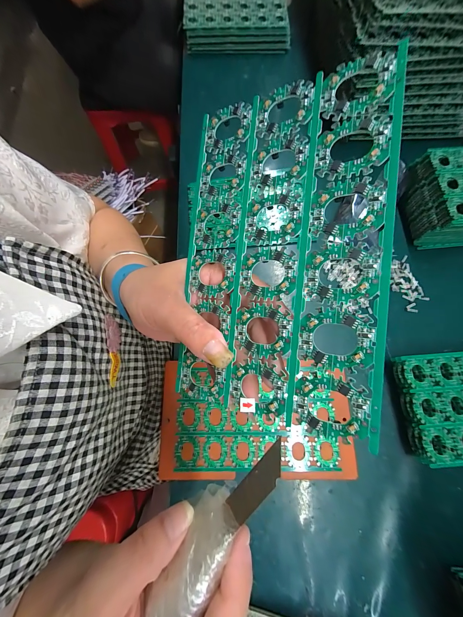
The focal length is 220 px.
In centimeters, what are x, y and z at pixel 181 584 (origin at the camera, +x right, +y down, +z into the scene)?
(-2.4, 13.0, 10.5)

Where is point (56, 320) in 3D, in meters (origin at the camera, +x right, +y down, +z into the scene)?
(-0.119, 0.008, 0.152)

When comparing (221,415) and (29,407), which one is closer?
(29,407)

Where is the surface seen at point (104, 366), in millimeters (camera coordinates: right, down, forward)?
(-122, 55, 213)

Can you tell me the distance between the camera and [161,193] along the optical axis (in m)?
1.146

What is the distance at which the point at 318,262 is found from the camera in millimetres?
120

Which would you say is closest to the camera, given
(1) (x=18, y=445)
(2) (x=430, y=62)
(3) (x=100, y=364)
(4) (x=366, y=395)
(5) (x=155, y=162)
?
(4) (x=366, y=395)

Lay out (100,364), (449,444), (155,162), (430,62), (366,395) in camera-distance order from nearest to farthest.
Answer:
(366,395) < (100,364) < (449,444) < (430,62) < (155,162)

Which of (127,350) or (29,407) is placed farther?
(127,350)

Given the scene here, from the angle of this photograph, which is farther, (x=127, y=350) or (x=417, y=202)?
(x=417, y=202)

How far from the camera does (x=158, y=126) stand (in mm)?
828

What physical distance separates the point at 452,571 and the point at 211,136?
494mm

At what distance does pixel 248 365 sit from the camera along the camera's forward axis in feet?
0.438

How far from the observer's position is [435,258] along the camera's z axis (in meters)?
0.350

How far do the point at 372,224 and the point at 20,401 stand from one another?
23.3cm

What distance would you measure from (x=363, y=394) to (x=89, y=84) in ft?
3.565

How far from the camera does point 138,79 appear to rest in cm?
67.1

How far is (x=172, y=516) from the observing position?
4.81 inches

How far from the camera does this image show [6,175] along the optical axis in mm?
179

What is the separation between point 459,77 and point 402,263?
28.7cm

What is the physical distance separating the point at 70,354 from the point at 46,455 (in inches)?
2.74

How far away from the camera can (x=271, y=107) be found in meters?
0.140

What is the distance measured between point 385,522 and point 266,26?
2.733 feet
